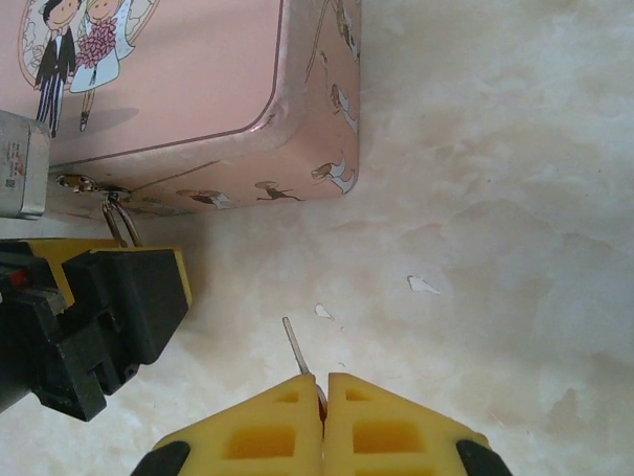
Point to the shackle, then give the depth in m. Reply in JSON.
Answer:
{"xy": [126, 219], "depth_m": 0.219}

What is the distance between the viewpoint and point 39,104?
216 mm

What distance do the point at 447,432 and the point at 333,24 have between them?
18.2 cm

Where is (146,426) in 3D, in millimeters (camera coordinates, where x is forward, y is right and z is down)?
(246, -103, 114)

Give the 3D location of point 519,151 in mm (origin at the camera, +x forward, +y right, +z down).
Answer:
(191, 94, -40)

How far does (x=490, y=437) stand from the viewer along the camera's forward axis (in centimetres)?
17.0

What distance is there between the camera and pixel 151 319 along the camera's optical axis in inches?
7.76

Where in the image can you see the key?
[295,345]

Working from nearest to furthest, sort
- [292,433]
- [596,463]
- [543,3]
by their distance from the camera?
[292,433] → [596,463] → [543,3]

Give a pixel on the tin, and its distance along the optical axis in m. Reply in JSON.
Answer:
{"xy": [190, 81], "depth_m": 0.170}

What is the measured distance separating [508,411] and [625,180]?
0.108m

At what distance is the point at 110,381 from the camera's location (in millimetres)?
185

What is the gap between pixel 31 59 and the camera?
23.0 cm

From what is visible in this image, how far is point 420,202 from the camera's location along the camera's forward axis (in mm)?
206

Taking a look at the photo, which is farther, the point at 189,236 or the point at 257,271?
the point at 189,236

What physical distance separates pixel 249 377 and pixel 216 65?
0.516 feet

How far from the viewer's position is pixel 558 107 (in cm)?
18.8

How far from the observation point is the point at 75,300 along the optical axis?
0.602 feet

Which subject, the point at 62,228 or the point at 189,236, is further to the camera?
the point at 62,228

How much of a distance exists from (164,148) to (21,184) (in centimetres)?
5.8
